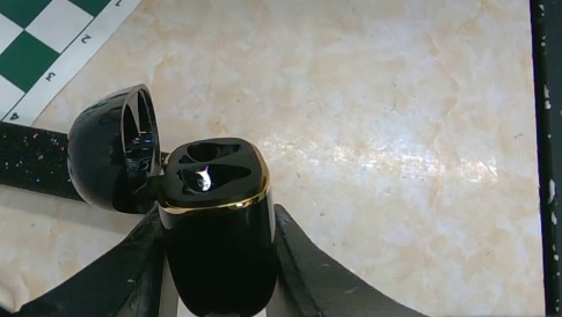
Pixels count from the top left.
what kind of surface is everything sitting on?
It's a pale beige, marbled-looking surface with a glossy finish.
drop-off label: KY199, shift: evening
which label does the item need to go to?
It should go to the spot labelled KY199.
Looking at this photo, what's the depth of the point at (367, 304) in inches? A rough figure will do.
3 in
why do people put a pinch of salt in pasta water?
It seasons the pasta as it cooks so it doesn't taste bland.
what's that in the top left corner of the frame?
It's part of a green and white checkered board with numbers along its edge.
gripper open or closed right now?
Closed around an object
